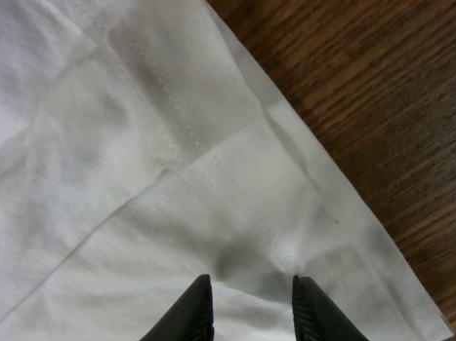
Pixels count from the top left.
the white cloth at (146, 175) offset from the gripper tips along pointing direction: 18 mm.
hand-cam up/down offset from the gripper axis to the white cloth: Up 30 mm.
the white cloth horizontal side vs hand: Left.
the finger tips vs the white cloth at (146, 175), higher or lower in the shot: Lower.
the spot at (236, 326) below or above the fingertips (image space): Below.
